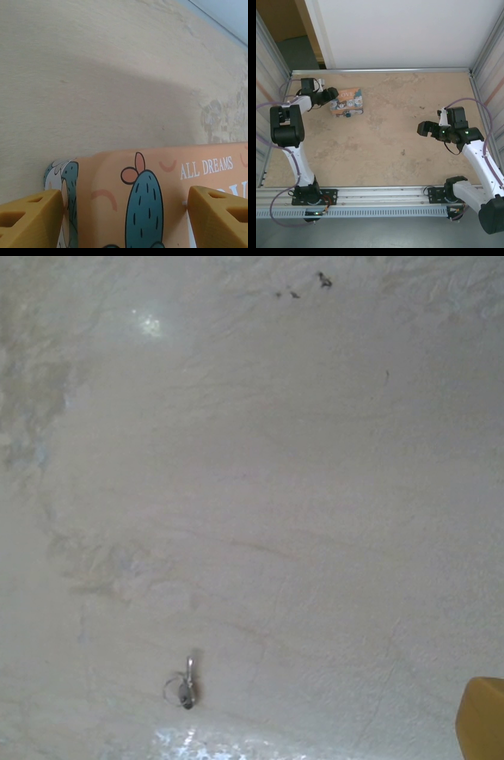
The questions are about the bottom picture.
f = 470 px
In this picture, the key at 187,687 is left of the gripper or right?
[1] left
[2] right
[1]

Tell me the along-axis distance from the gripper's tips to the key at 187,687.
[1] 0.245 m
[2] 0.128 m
[2]

